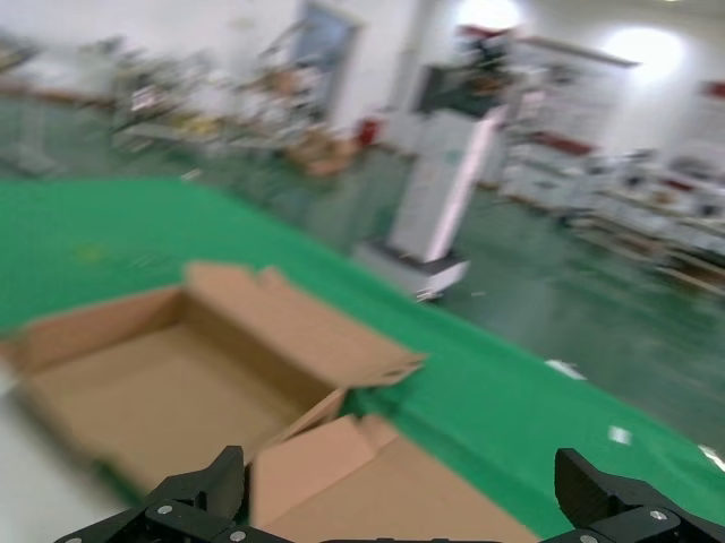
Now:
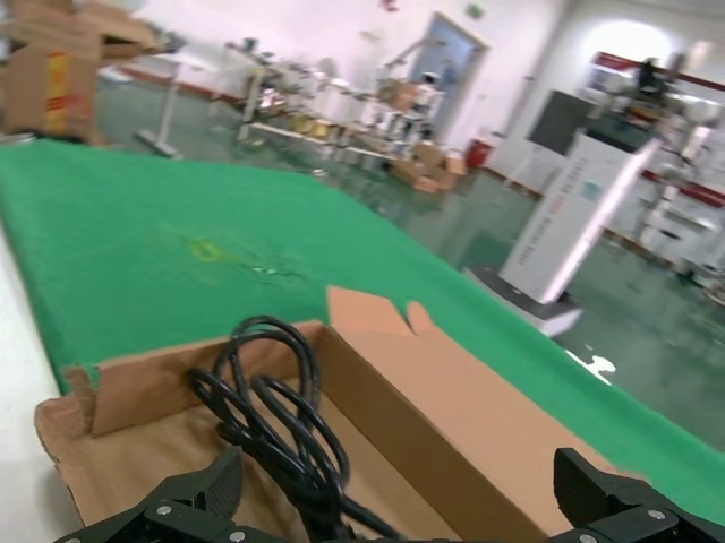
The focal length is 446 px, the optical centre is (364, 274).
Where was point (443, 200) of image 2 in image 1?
[337, 182]
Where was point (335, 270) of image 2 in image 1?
[203, 255]
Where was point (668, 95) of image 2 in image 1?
[498, 69]
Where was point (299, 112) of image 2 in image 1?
[175, 112]
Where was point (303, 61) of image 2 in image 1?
[177, 56]
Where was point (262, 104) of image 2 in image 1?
[133, 108]
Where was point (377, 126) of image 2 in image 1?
[262, 116]
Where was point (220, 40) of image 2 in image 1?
[77, 42]
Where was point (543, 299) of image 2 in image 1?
[427, 259]
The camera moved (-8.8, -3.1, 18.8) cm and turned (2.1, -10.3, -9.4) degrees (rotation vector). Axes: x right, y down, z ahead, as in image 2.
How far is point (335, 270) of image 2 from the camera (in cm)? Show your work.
Match in image 1: (203, 255)
Lens distortion: small
Corrected for the turn = (203, 255) rotated by (-2.1, 10.3, 9.4) degrees = (292, 253)
Disparity in x = 292 - 335 = -43 px
Pixels from centre = 292 - 364 = -72 px
Depth = (focal length * move right - pixels from centre * move ahead) / disparity = (446 * (-8.8) - (-72) * 18.8) / (-43) = (-3924.8 - (-1353.6)) / (-43) = -2571.2 / (-43) = 59.8 cm
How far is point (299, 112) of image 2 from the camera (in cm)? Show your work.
Match in image 1: (175, 112)
Lens distortion: small
Corrected for the turn = (175, 112) rotated by (-2.1, 10.3, 9.4) degrees = (290, 118)
Disparity in x = 290 - 299 = -9 px, too small to triangulate
Depth by eye ~ 421.3 cm
